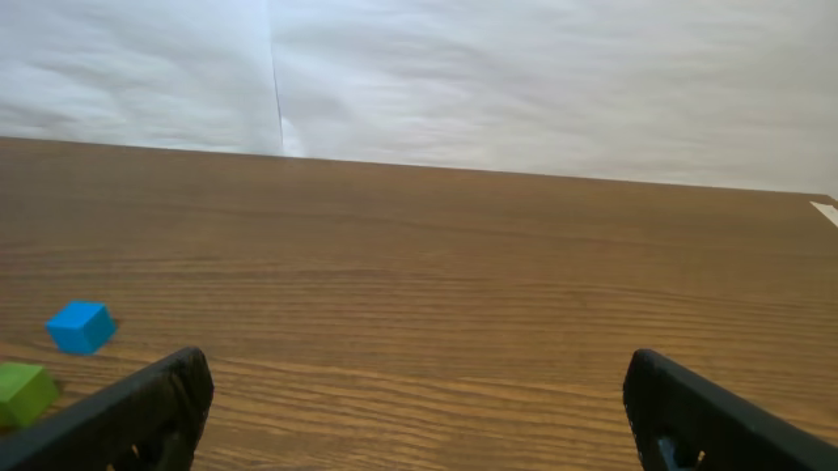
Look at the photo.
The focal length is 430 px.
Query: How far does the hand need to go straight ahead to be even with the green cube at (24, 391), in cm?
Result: Around 10.4 centimeters to go.
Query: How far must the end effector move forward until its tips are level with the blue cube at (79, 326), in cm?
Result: Approx. 15.9 centimeters.
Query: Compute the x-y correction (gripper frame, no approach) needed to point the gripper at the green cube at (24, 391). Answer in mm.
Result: It's 237 millimeters left and 127 millimeters down in the gripper's frame.
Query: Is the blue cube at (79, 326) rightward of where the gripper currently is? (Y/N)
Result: N
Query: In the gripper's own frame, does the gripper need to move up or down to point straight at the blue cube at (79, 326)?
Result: In the tool frame, pointing straight at the blue cube at (79, 326) requires the gripper to move down.
